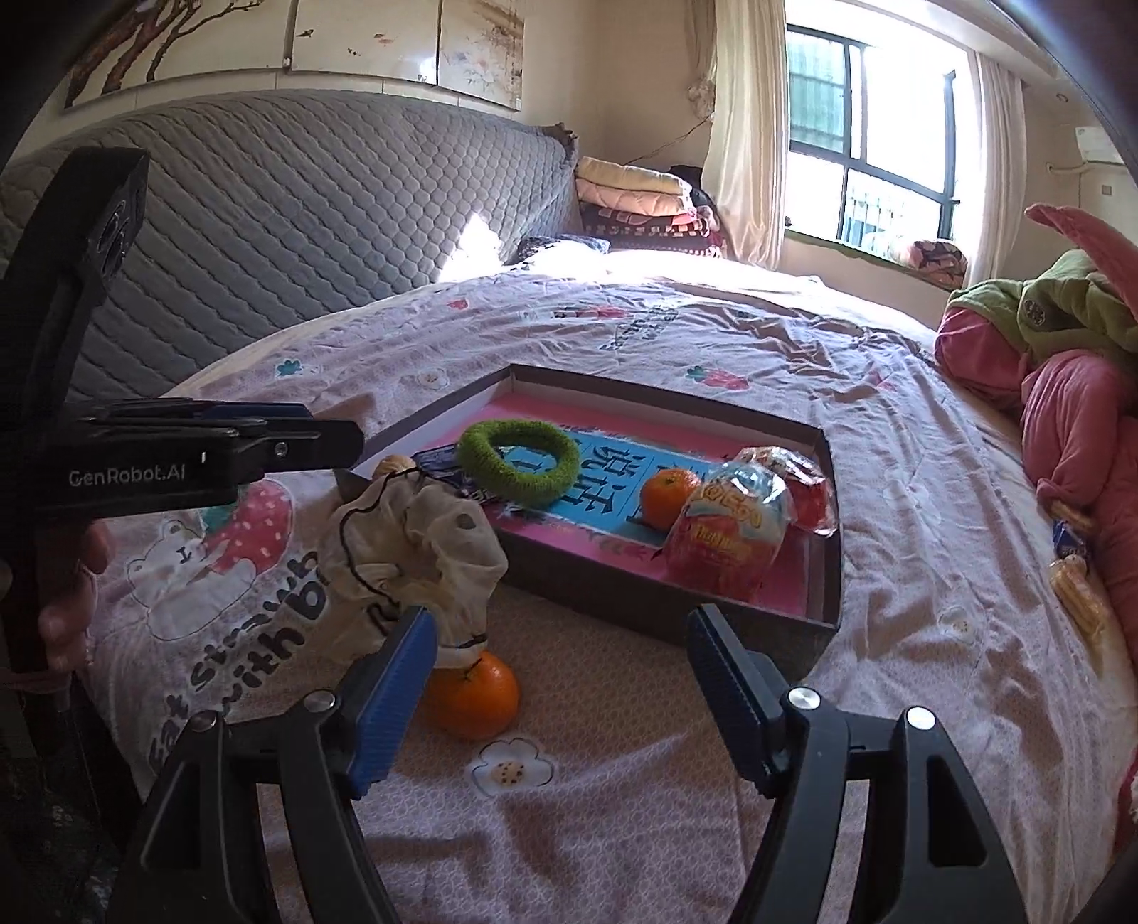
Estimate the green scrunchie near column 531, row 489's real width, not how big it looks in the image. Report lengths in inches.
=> about 3.0 in
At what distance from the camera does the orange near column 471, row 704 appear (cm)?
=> about 15.3 cm
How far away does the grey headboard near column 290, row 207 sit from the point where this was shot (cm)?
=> about 57.3 cm
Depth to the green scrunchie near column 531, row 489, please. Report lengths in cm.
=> about 25.2 cm
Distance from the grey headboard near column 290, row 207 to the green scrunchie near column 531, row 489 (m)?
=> about 0.815 m
